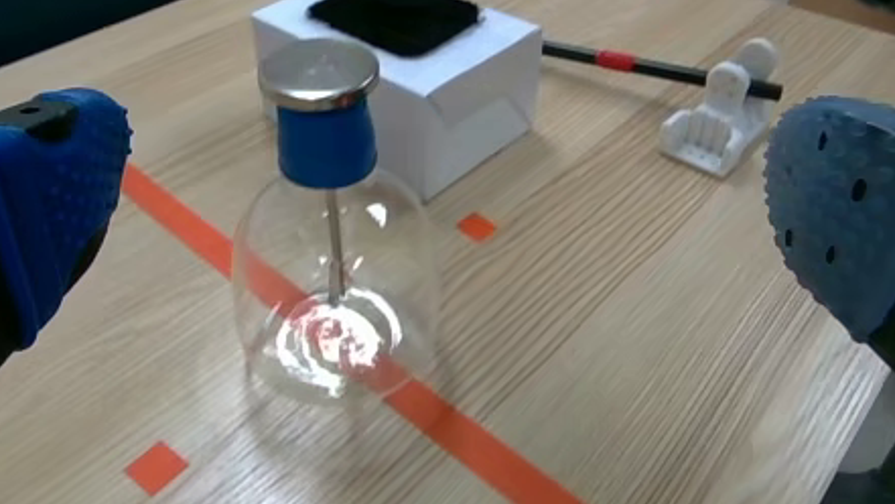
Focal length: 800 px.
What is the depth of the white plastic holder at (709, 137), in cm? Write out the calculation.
Actual size ≈ 9.4 cm
Edge pixels: (685, 161), (777, 57)
Size in the image = sqrt((777 - 685)^2 + (161 - 57)^2) = 139 px
Distance = focal length * actual size / size in the image = 800 * 9.4 / 139 = 54.1 cm
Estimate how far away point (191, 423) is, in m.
0.35
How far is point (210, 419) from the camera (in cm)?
35.7
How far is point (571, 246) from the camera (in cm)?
45.0
